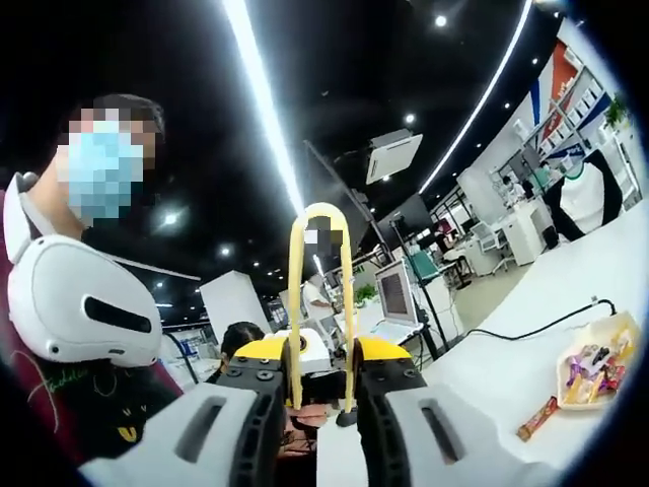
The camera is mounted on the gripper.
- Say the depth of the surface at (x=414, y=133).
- about 304 centimetres
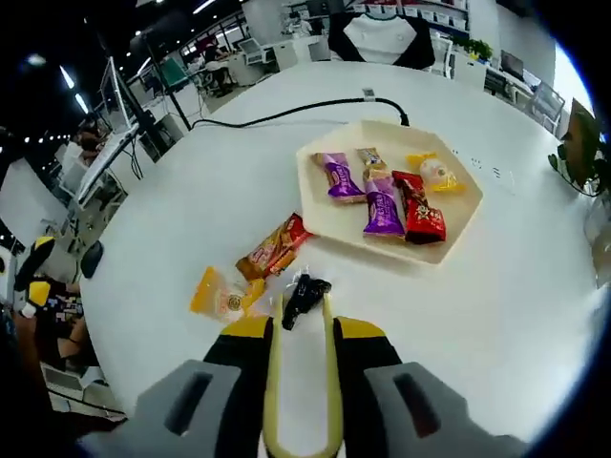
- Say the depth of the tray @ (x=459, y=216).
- about 16 centimetres
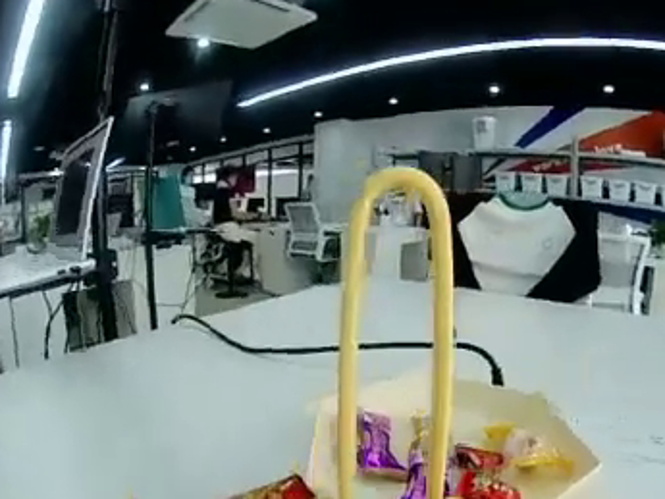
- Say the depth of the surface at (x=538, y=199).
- about 100 centimetres
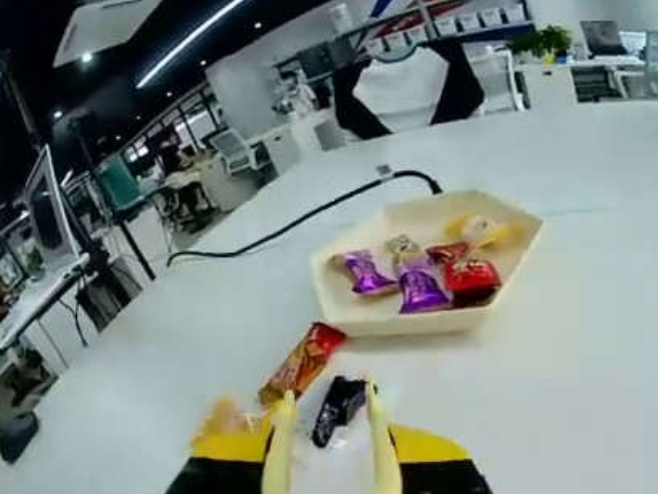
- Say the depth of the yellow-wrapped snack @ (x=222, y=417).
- about 21 centimetres
